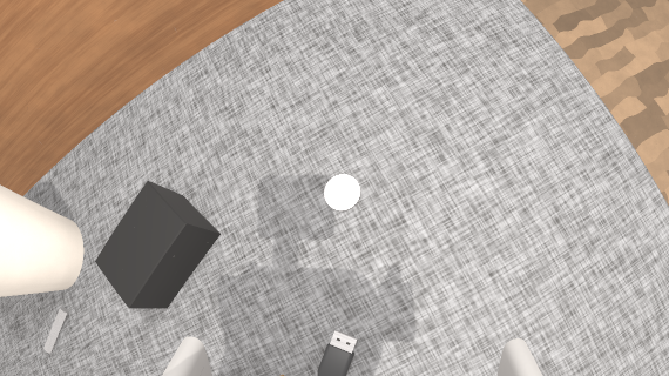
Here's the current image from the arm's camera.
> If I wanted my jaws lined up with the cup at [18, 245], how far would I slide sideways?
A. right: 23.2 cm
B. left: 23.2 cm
B
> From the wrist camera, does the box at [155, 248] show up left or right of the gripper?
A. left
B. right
A
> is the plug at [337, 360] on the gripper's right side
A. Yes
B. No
B
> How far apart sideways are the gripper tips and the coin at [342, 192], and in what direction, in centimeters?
left: 1.2 cm
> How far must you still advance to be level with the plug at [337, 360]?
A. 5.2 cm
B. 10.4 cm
B
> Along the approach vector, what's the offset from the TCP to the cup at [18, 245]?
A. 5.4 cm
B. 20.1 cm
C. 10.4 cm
C
